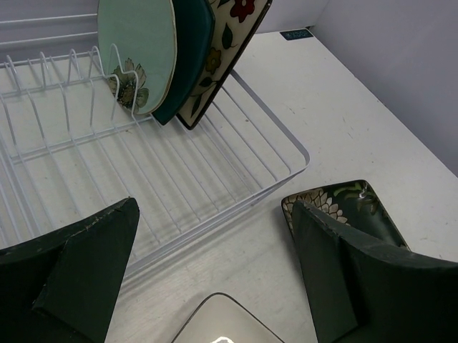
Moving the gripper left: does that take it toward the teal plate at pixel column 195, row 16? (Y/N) Y
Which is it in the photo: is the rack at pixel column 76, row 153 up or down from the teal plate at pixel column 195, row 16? Down
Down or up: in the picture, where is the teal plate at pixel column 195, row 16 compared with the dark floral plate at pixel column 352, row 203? Up
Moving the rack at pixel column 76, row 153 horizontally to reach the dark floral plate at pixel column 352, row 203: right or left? Right
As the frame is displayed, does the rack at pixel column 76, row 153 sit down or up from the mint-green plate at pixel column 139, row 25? Down
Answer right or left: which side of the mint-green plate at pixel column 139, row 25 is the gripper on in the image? Right
